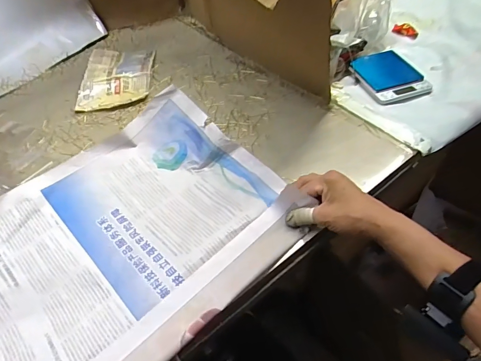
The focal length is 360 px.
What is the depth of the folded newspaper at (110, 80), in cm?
73.3
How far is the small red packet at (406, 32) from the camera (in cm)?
77.4
